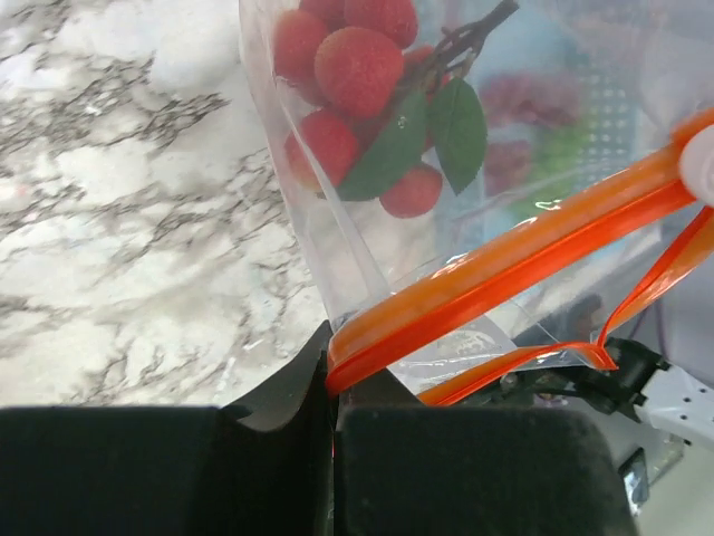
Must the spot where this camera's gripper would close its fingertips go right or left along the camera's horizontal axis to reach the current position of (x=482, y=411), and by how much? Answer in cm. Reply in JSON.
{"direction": "right", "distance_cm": 1.7}

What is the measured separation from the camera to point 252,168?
35.6 cm

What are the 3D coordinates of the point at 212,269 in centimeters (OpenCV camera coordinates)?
(-12.4, -0.4, 36.5)

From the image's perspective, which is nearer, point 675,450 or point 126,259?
point 126,259

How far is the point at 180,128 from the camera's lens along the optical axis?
32.4 centimetres

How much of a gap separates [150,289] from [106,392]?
0.093m

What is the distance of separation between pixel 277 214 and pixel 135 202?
11.0 cm

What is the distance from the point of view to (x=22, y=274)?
304 millimetres

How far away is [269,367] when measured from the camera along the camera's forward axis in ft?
1.370

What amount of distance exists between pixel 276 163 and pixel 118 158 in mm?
116

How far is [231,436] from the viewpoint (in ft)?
0.120

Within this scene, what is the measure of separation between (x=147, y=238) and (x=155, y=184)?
42mm

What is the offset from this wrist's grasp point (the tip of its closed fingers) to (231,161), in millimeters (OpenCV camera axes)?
(-96, -108, 198)

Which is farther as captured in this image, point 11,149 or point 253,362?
point 253,362

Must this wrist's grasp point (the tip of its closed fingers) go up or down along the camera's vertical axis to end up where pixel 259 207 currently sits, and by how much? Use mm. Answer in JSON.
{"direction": "up", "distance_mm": 75}

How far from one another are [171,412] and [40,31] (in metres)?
0.343

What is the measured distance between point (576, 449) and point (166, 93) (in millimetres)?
352

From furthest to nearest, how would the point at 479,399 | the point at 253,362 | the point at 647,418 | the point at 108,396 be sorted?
the point at 479,399, the point at 647,418, the point at 253,362, the point at 108,396

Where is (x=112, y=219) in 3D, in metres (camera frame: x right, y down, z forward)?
(-0.184, -0.040, 0.320)

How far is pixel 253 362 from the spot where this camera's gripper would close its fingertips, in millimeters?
282

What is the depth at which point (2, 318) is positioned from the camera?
1.003 ft

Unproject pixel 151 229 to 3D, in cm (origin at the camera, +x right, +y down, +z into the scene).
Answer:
(-16.1, -3.4, 33.4)

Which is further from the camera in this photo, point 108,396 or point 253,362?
point 253,362

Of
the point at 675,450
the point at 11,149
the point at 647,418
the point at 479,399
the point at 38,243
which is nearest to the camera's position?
the point at 11,149

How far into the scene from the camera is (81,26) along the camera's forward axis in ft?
0.919

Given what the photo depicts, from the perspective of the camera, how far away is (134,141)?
312 mm

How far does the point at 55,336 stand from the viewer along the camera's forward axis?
0.324 metres
